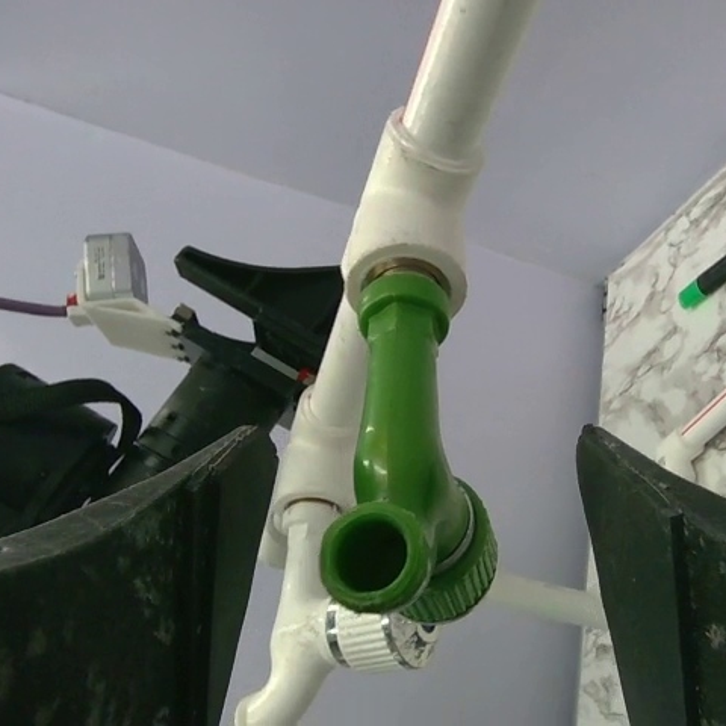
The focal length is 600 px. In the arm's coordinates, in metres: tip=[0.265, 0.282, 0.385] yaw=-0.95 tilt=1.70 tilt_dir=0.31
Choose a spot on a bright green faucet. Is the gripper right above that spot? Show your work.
Bright green faucet: pixel (413, 551)
Spot straight below the gripper: (435, 448)
Offset right in the image ~ 0.007 m (measured in the arm's xy plane; from this camera angle, the point appears left of the landing spot)
Offset up in the image ~ -0.042 m
Image right, in the arm's axes = (cos(yaw), sin(yaw)) = (cos(-0.95), sin(-0.95)) = (0.582, -0.813)
Image up, in the arm's axes = (-sin(yaw), cos(yaw)) = (0.813, 0.582)
Move = offset right * image right + offset up * image up = 0.007 * (0.582, -0.813) + (-0.042) * (0.813, 0.582) = (-0.030, -0.030) m
Goal = tip + move = (0.265, 0.282) + (-0.030, -0.030) = (0.235, 0.252) m
Length of the move = sqrt((-0.030)**2 + (-0.030)**2) = 0.042 m
Lined up (within 0.02 m)? 0.042 >= 0.02, so no
